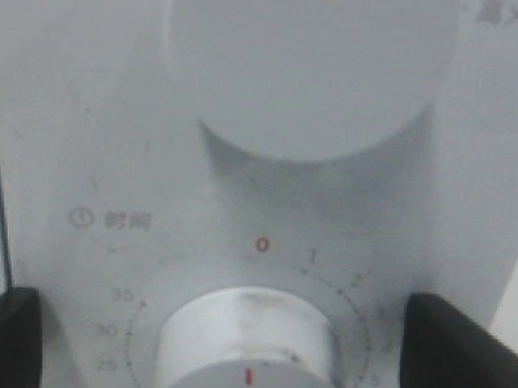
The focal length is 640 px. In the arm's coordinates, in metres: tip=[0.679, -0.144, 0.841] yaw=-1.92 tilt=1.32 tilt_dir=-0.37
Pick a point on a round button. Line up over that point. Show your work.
Round button: at (313, 0)
Spot straight below the gripper: (228, 335)
Error right in the picture ≈ 0.003 m
Error up in the picture ≈ -0.005 m (as if seen from straight overhead; perspective puts the point's pixel above the landing spot)
Picture right, in the arm's axes = (cos(yaw), sin(yaw)) = (cos(-1.92), sin(-1.92)) = (-0.342, -0.940)
Picture up, in the arm's axes = (-sin(yaw), cos(yaw)) = (0.940, -0.342)
Move = error right × picture right + error up × picture up = 0.003 × (-0.342, -0.940) + (-0.005) × (0.940, -0.342) = (-0.006, -0.001) m
New position = tip + move = (0.679, -0.144) + (-0.006, -0.001) = (0.673, -0.145) m
Length of the move = √((-0.006)² + (-0.001)²) = 0.006 m
Lined up already (within 0.02 m)? 0.006 < 0.02, so yes
